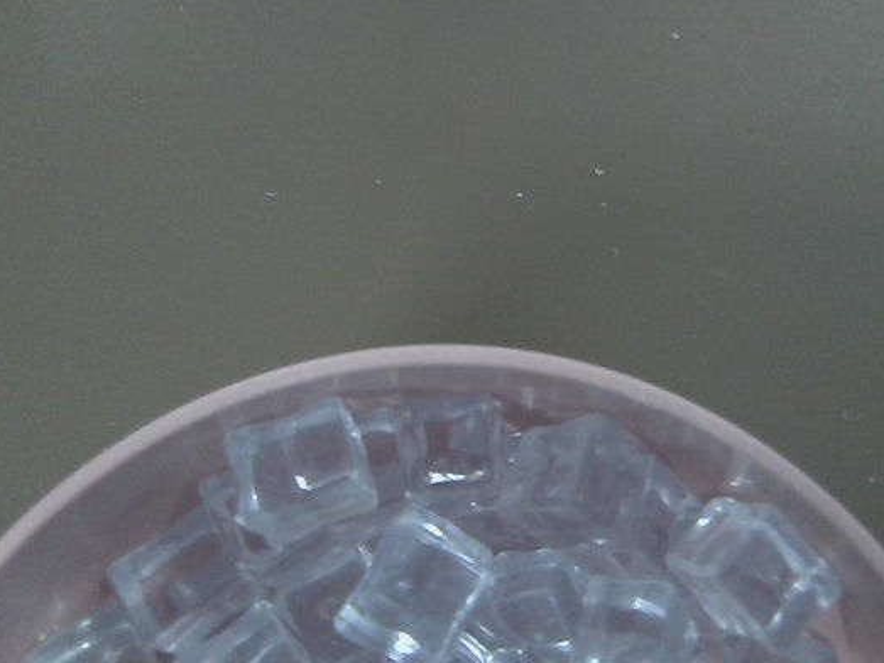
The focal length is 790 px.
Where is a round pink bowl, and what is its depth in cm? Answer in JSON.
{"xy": [39, 579], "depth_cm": 14.0}
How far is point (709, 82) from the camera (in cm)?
24.5
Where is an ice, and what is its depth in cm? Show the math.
Location: (753, 570)
Edges: (699, 515), (803, 628)
Apparent span = √((803 - 699)² + (628 - 515)²) = 154 px
True span ≈ 3.0 cm
Depth = focal length · true span / apparent span = 790 · 3.0 / 154 = 15.4 cm
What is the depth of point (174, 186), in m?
0.238
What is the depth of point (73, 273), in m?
0.234
